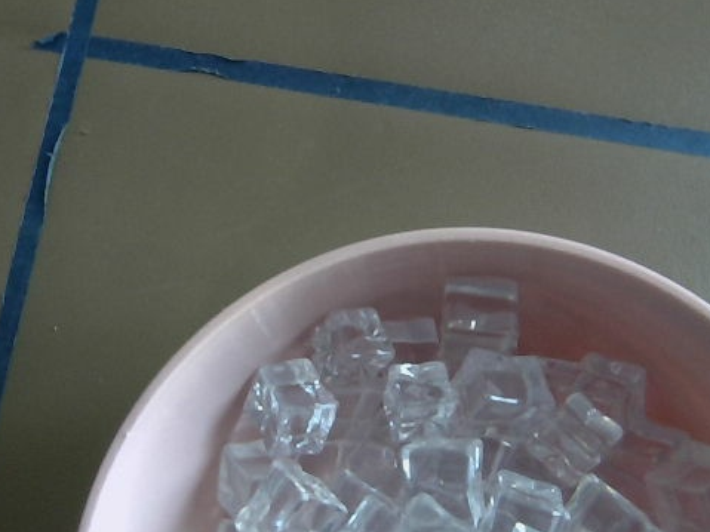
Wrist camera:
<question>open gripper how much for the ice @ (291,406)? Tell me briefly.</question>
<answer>Roughly 2.3 cm.</answer>
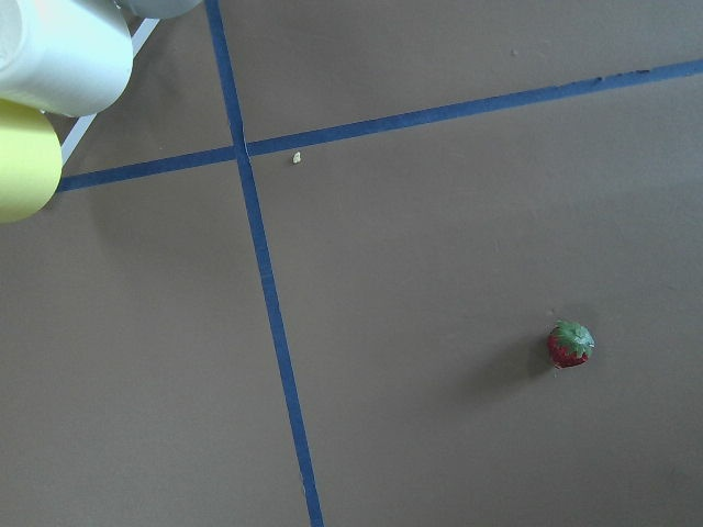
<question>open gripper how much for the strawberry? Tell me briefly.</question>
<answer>Roughly 3.0 cm.</answer>
